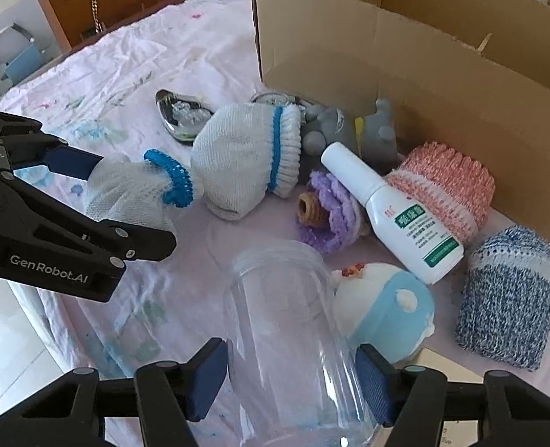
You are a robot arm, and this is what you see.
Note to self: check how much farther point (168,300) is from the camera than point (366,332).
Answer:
2.1in
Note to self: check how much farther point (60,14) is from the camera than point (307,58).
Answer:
8.4in
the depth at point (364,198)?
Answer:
7.6in
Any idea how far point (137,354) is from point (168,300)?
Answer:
1.4in
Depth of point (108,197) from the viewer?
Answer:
7.8in
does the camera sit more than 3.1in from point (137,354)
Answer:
yes
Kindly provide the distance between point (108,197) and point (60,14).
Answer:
20.2in
